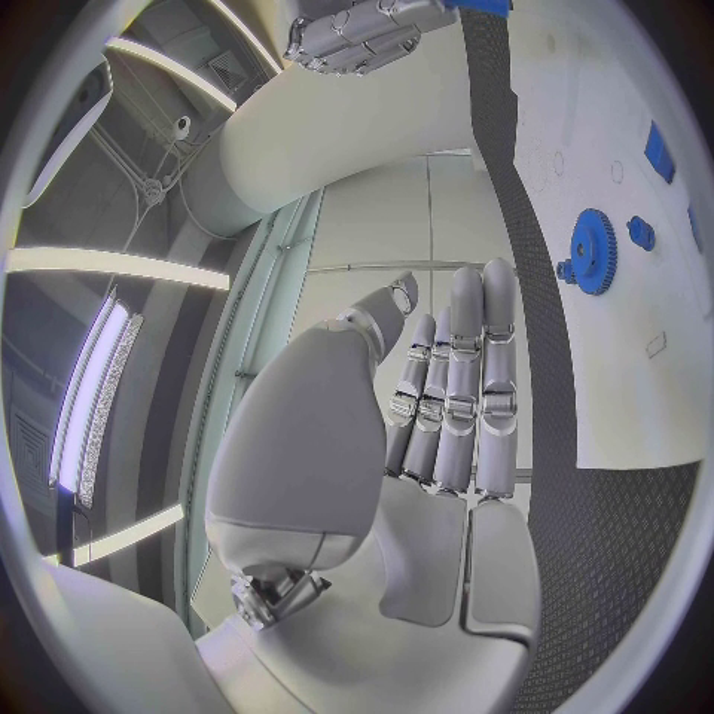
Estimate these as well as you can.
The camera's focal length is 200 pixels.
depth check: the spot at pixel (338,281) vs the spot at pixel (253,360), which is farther spot at pixel (253,360)
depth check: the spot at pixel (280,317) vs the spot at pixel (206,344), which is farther spot at pixel (280,317)
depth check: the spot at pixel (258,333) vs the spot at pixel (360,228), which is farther spot at pixel (258,333)
